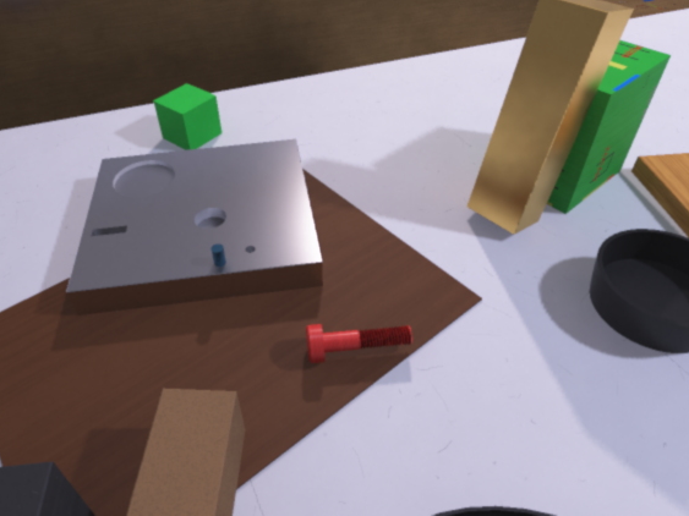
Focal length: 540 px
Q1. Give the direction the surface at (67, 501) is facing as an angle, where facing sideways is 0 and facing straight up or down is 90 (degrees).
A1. 0

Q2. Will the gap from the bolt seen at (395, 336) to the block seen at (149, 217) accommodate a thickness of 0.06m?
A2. No

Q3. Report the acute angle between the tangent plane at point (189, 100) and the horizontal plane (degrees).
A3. 0

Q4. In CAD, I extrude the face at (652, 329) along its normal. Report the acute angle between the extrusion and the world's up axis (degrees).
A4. 82

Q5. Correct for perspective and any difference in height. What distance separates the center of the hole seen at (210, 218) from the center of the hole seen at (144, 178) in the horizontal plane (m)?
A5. 0.08

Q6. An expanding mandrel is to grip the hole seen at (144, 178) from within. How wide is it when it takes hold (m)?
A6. 0.05

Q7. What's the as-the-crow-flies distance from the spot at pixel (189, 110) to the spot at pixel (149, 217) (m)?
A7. 0.13

